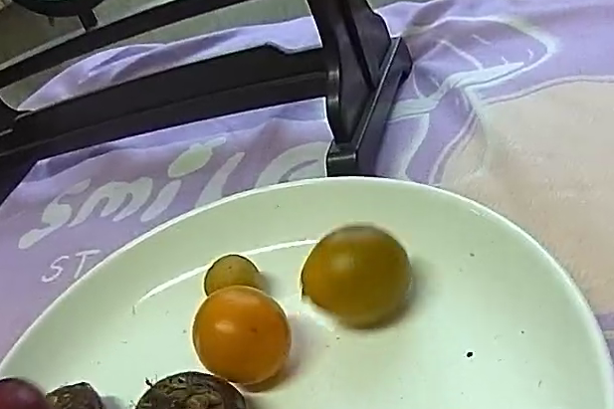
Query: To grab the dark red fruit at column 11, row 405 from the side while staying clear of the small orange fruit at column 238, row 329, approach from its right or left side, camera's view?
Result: Left.
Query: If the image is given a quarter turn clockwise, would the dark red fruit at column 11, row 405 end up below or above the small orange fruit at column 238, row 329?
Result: Above.
